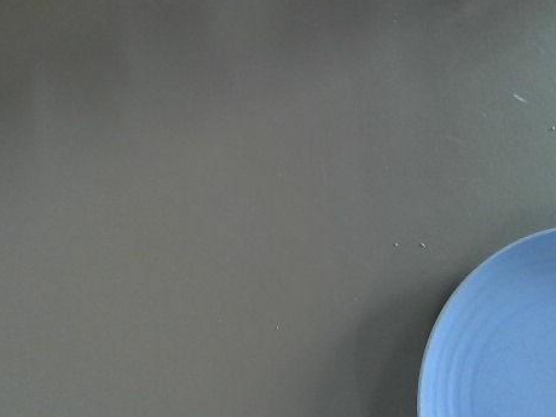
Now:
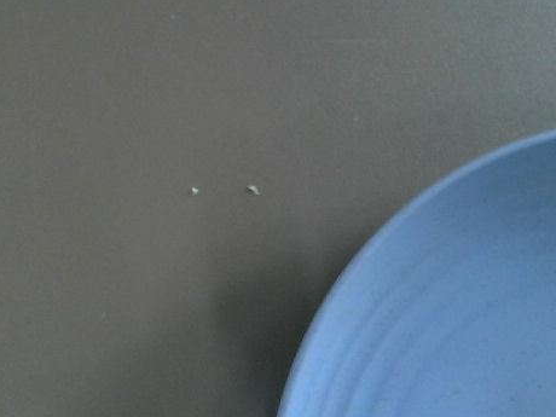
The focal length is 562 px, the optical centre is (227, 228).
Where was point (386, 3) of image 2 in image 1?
[482, 161]
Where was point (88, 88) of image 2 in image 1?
[349, 198]
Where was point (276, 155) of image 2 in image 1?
[432, 229]
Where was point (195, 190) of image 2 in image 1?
[395, 244]
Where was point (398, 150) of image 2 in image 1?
[489, 228]
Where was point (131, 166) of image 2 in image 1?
[367, 232]
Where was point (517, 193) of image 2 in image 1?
[547, 250]
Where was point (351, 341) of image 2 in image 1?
[469, 316]
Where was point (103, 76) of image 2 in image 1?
[355, 193]
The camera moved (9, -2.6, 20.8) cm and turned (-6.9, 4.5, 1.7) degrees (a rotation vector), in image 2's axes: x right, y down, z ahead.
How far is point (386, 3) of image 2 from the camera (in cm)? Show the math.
Same point in image 1: (482, 161)
Lens distortion: small
Corrected for the turn = (482, 161) rotated by (6.9, -4.5, -1.7) degrees = (432, 87)
Disparity in y = 87 - 3 = 84 px
Pixels from centre = 87 - 228 = -141 px
Depth = (focal length · move down - pixels from centre · move ahead) / disparity = (562 · (-2.6) - (-141) · 20.8) / 84 = (-1461.2 - (-2932.8)) / 84 = 1471.6 / 84 = 17.5 cm
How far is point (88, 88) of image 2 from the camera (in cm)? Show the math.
Same point in image 1: (349, 198)
Lens distortion: small
Corrected for the turn = (349, 198) rotated by (6.9, -4.5, -1.7) degrees = (303, 127)
Disparity in x = 303 - 88 = 215 px
Pixels from centre = 303 - 227 = 76 px
Depth = (focal length · move right - pixels from centre · move ahead) / disparity = (562 · 9 - 76 · 20.8) / 215 = (5058 - 1580.8) / 215 = 3477.2 / 215 = 16.2 cm
